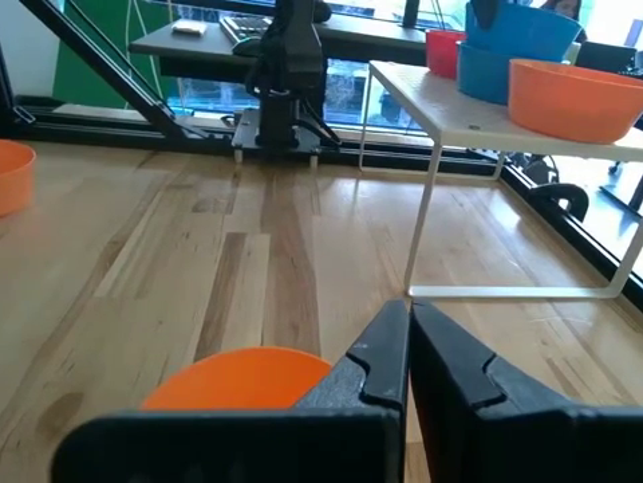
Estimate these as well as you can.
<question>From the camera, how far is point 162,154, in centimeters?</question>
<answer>Approximately 63.3 cm</answer>
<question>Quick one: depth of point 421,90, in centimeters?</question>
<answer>Approximately 44.1 cm</answer>
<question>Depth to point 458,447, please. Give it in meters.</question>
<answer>Approximately 0.065 m</answer>
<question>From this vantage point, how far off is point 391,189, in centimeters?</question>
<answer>Approximately 60.1 cm</answer>
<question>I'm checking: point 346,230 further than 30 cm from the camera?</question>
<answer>Yes</answer>
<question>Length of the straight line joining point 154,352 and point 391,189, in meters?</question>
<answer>Approximately 0.384 m</answer>
